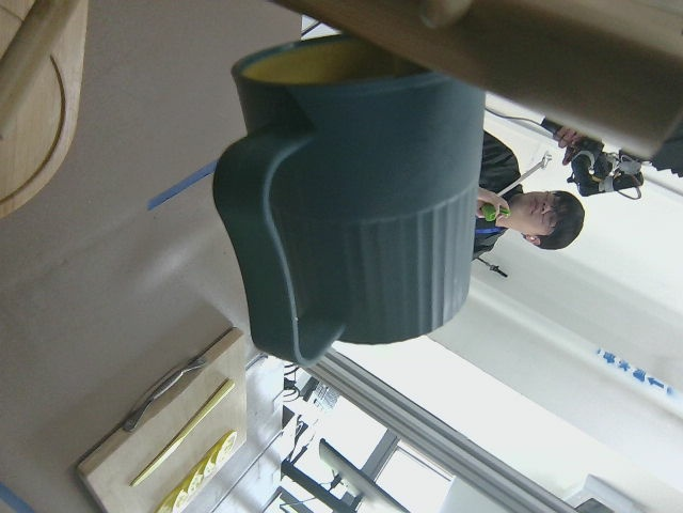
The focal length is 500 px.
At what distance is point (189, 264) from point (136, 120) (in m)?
0.178

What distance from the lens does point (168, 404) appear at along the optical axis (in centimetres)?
57.1

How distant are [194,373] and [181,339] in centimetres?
6.2

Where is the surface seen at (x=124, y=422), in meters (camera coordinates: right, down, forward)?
(-0.238, 0.178, 0.542)

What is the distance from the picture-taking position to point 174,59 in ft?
1.208

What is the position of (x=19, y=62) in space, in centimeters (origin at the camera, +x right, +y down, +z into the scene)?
(-9.6, -5.8, 14.6)

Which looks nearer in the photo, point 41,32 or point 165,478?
point 41,32

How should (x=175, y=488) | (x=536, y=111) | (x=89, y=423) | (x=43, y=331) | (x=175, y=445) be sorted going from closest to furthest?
(x=536, y=111) < (x=43, y=331) < (x=89, y=423) < (x=175, y=445) < (x=175, y=488)

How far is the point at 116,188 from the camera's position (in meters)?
0.380

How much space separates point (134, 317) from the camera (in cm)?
47.1

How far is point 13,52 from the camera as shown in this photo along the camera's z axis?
5.72 inches

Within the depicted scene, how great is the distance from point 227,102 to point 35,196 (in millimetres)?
180

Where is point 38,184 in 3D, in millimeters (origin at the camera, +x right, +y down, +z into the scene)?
(-192, -48, 314)

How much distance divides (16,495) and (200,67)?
41.0 cm

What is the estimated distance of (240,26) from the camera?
409 millimetres

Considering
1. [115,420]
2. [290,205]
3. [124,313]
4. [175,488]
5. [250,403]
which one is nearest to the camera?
[290,205]

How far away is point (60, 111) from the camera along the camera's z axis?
0.304 m

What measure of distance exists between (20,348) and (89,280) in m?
0.069

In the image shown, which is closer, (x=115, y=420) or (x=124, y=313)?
(x=124, y=313)

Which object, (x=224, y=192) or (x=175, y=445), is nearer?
(x=224, y=192)

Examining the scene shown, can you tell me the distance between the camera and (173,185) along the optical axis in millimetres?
431

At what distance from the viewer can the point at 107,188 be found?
1.221 ft

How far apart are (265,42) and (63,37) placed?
197 mm
